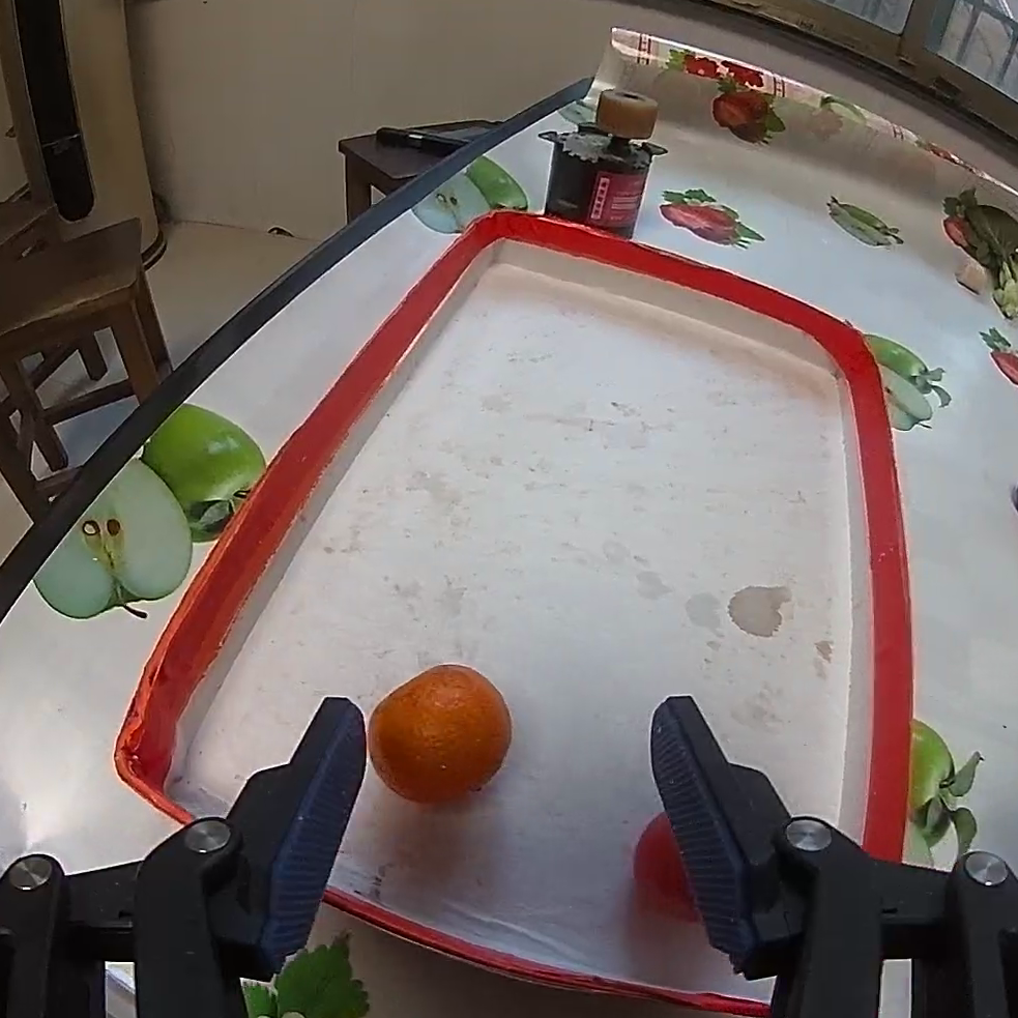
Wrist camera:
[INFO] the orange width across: 4 cm
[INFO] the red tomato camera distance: 14 cm
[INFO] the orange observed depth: 14 cm
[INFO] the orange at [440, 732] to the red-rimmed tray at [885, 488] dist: 19 cm
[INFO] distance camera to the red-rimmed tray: 22 cm
